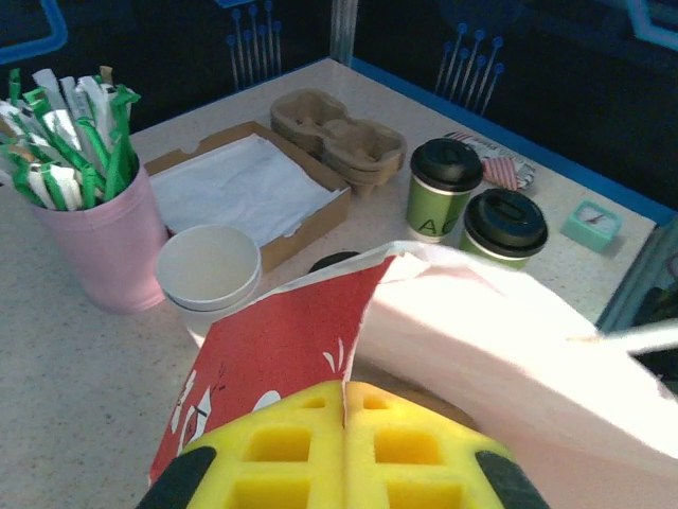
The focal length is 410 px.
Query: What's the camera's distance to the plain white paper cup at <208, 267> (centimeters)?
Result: 38.0 cm.
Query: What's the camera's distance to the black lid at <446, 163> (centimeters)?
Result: 47.3 cm.
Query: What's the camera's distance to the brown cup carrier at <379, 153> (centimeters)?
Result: 61.1 cm.
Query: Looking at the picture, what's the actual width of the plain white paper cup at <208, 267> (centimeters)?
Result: 8.7 cm.
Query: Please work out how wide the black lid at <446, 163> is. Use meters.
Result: 0.081 m.
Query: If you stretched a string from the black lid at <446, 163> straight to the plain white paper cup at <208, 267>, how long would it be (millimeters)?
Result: 286 mm.
